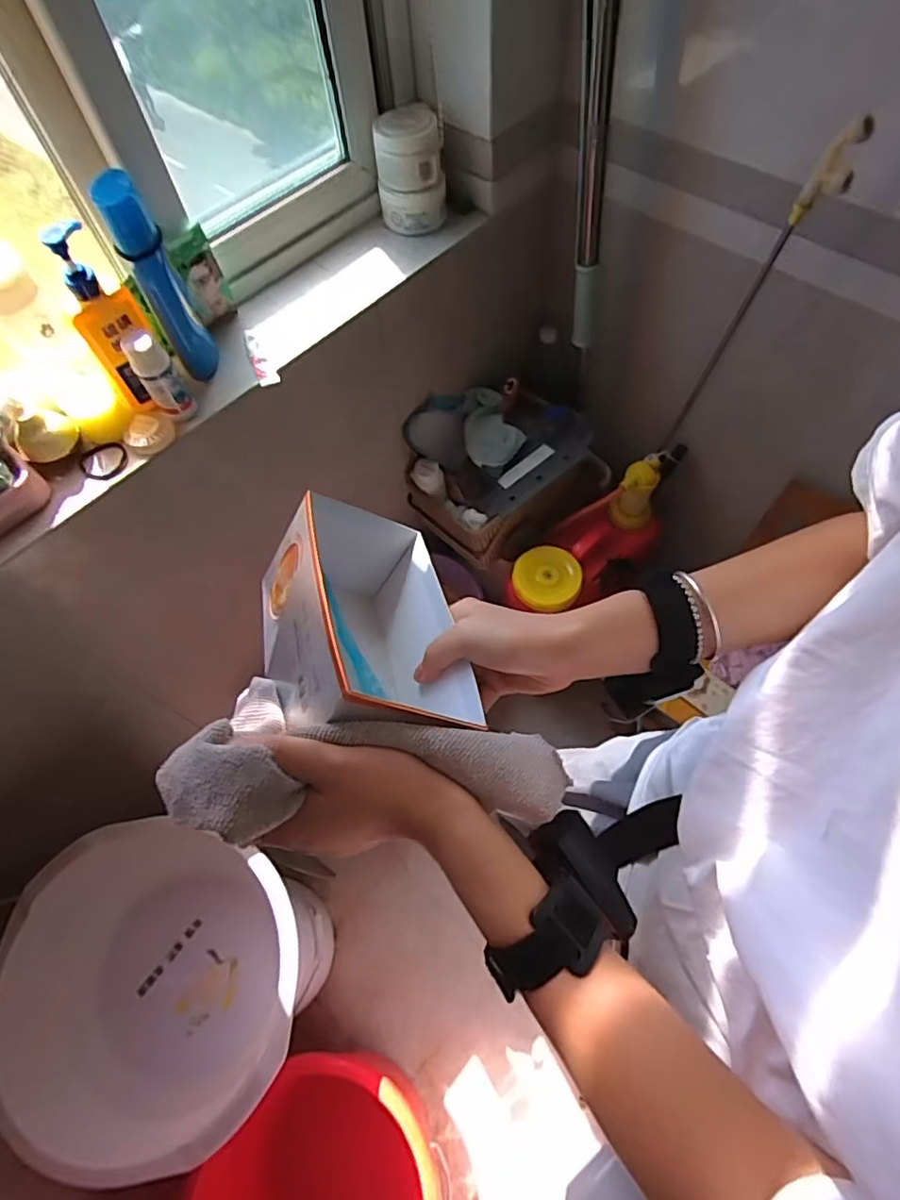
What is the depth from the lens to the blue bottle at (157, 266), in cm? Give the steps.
Edge pixels: (100, 175), (216, 374)
Actual span across the line of sight: about 26.2 cm
Apparent span = sqrt((216 - 100)^2 + (374 - 175)^2) = 230 px
Focal length: about 590 px
Distance from the camera = focal length * actual span / apparent span = 590 * 26.2 / 230 = 67.2 cm
